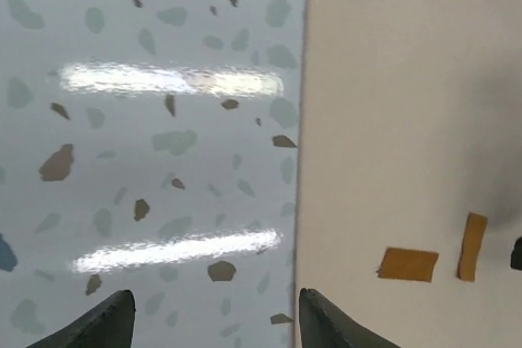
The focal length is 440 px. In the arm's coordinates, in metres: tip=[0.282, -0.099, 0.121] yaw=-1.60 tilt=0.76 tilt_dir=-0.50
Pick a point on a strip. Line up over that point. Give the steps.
Strip: pixel (475, 226)
Going straight down, the gripper lands at: (146, 232)
Offset right in the picture ≈ 0.274 m
Offset up in the picture ≈ -0.016 m
Picture right, in the arm's axes = (cos(yaw), sin(yaw)) = (cos(-1.60), sin(-1.60)) = (-0.029, -1.000)
Picture up, in the arm's axes = (-sin(yaw), cos(yaw)) = (1.000, -0.029)
Move = offset right × picture right + offset up × picture up = 0.274 × (-0.029, -1.000) + (-0.016) × (1.000, -0.029) = (-0.024, -0.274) m
New position = tip + move = (0.282, -0.099) + (-0.024, -0.274) = (0.258, -0.373) m
Distance to move = √((-0.024)² + (-0.274)²) = 0.275 m
Lined up before the move (within 0.02 m)? 0.275 ≥ 0.02, so no
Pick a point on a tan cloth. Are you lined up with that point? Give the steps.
Tan cloth: pixel (448, 74)
Going straight down, the gripper lands at: (146, 232)
Offset right in the picture ≈ 0.224 m
Offset up in the picture ≈ 0.103 m
Picture right, in the arm's axes = (cos(yaw), sin(yaw)) = (cos(-1.60), sin(-1.60)) = (-0.029, -1.000)
Picture up, in the arm's axes = (-sin(yaw), cos(yaw)) = (1.000, -0.029)
Move = offset right × picture right + offset up × picture up = 0.224 × (-0.029, -1.000) + 0.103 × (1.000, -0.029) = (0.097, -0.227) m
New position = tip + move = (0.282, -0.099) + (0.097, -0.227) = (0.379, -0.326) m
Distance to move = √(0.097² + (-0.227)²) = 0.247 m
Lined up (within 0.02 m)? 0.247 ≥ 0.02, so no
